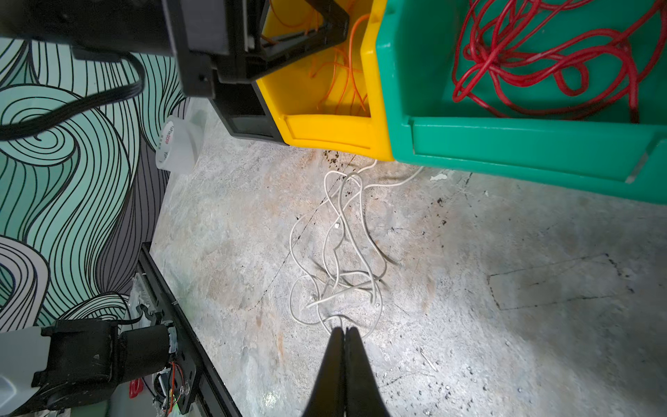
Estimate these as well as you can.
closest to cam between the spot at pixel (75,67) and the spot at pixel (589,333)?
the spot at pixel (589,333)

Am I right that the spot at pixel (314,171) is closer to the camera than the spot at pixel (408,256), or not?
no

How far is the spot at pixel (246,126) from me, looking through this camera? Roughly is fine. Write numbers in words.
twenty-seven centimetres

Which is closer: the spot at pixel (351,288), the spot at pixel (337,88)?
the spot at pixel (351,288)

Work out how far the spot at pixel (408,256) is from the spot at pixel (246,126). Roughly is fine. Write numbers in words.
twenty-two centimetres

